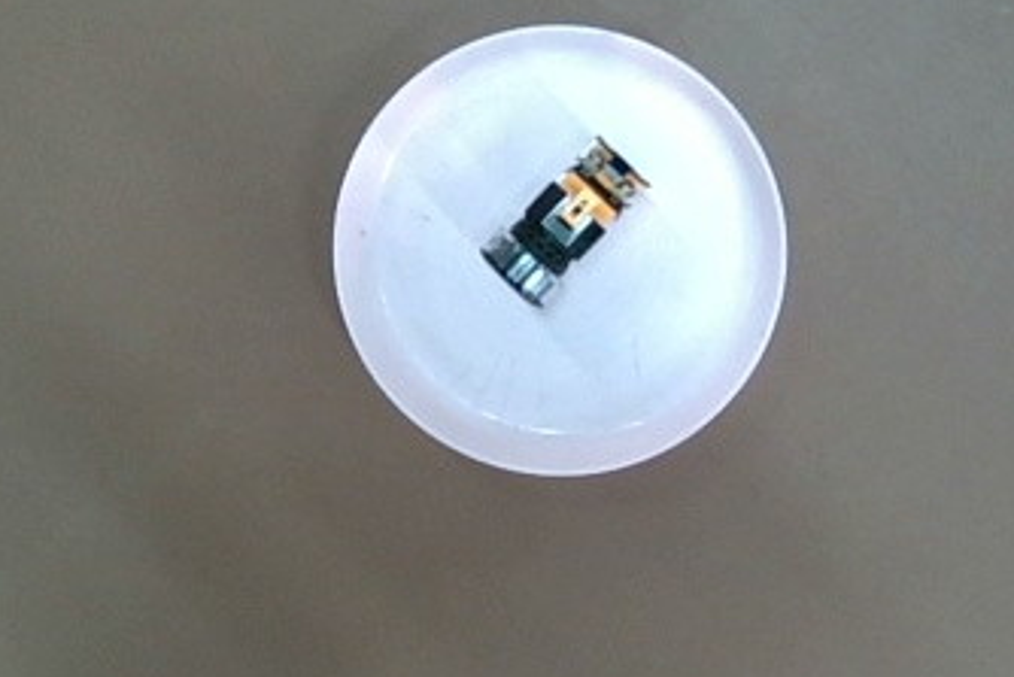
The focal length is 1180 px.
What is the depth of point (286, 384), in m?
0.521
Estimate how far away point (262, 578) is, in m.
0.540
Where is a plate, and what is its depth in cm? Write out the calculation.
Position in the image: (605, 377)
Endpoints: (560, 25), (560, 475)
Apparent size = 475 − 25 = 450 px
Real size ≈ 18.7 cm
Distance from the camera = focal length × real size / apparent size = 1180 × 18.7 / 450 = 49.0 cm
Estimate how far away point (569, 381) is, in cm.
50.4
